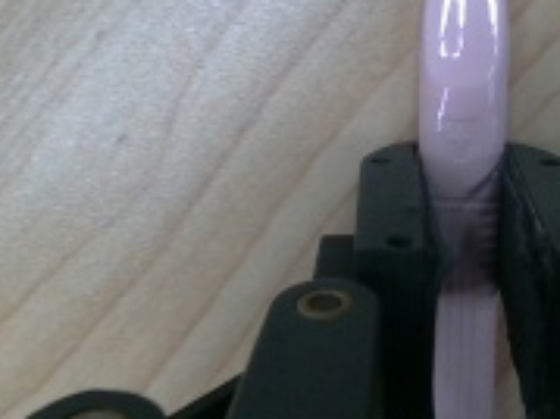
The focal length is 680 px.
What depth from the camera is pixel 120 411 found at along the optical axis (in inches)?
2.69

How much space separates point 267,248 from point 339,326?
0.044 m

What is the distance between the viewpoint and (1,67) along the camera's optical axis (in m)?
0.114

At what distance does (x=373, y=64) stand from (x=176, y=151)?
0.112ft

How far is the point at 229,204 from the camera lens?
113 mm

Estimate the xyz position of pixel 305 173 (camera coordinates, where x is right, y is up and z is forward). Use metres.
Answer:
(0.004, 0.006, 0.109)

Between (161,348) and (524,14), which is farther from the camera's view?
(161,348)

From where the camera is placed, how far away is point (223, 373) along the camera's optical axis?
123 millimetres

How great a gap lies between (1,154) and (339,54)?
5.6cm

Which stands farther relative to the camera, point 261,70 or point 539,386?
point 261,70

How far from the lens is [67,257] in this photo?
0.122 meters

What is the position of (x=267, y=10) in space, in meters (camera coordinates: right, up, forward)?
(-0.001, 0.029, 0.103)

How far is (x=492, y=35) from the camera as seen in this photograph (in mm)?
87

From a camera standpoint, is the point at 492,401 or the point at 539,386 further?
the point at 492,401

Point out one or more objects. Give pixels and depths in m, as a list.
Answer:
- pink toothbrush (464,10): 0.087 m

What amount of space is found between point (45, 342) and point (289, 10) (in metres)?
0.072

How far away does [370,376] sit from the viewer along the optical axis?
0.211 ft

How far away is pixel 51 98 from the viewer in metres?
0.114
